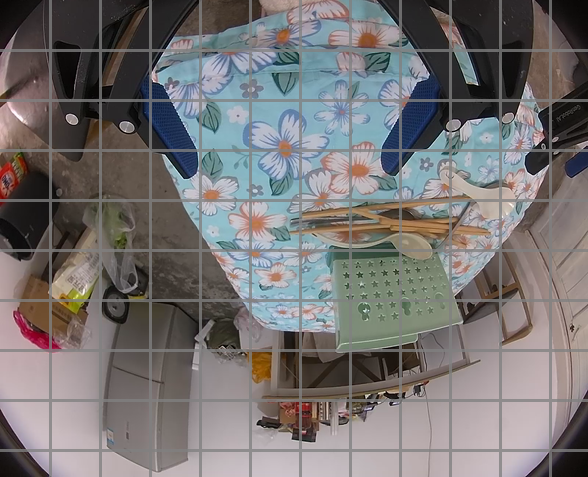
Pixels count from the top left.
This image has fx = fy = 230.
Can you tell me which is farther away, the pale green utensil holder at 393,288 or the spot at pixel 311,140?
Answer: pale green utensil holder at 393,288
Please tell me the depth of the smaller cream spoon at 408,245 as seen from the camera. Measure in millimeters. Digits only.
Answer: 286
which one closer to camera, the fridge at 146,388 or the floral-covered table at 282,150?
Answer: floral-covered table
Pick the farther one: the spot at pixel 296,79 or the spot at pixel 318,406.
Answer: spot at pixel 318,406
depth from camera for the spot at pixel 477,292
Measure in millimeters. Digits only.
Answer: 1339
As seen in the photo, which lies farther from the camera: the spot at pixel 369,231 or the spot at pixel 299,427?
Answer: spot at pixel 299,427
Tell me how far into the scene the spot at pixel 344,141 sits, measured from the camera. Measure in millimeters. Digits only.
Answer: 193
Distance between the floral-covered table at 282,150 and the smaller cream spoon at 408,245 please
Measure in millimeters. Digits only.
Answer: 214
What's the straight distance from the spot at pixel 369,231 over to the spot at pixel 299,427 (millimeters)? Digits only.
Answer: 1459
